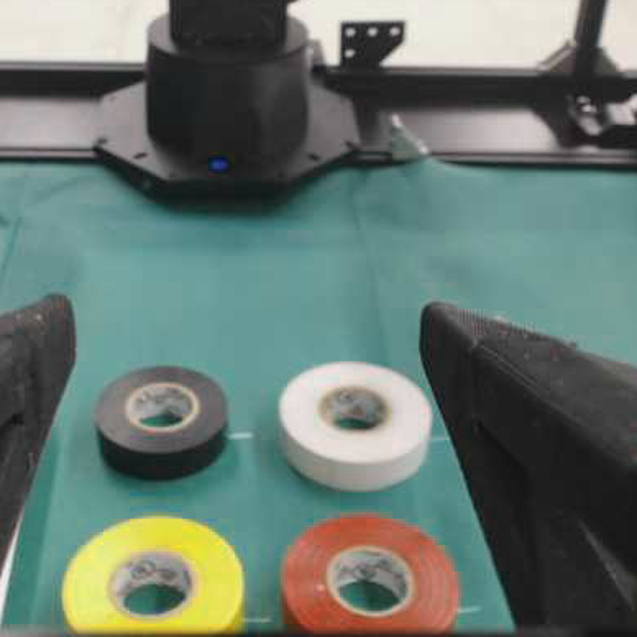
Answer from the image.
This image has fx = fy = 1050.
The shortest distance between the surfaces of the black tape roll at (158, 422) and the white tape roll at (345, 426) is 1.0 inches.
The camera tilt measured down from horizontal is 35 degrees.
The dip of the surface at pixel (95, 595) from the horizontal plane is 7 degrees.
